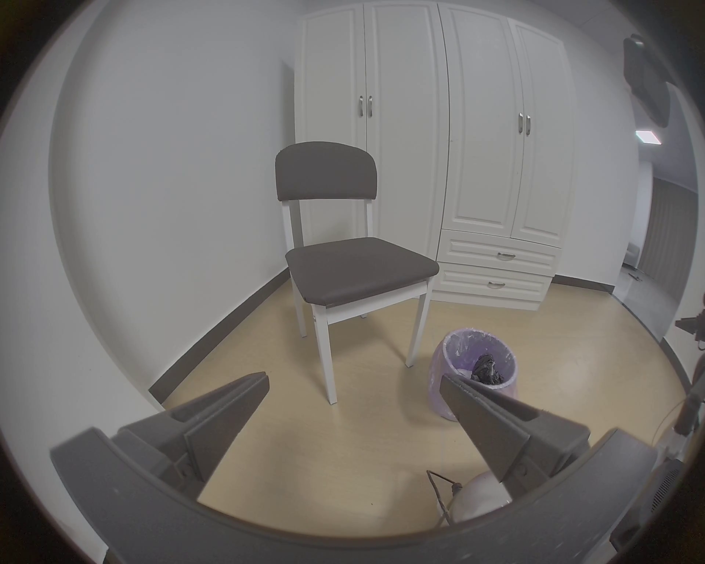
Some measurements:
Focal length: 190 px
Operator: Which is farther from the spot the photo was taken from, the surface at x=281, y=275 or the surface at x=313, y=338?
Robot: the surface at x=281, y=275
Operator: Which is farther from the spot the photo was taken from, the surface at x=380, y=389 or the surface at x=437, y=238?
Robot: the surface at x=437, y=238
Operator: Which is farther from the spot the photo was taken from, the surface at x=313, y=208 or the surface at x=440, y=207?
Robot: the surface at x=313, y=208
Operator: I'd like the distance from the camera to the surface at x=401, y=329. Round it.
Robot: 91 cm
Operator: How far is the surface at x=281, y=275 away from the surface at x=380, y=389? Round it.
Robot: 102 cm
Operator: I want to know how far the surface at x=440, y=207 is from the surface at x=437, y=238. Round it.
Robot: 16 cm
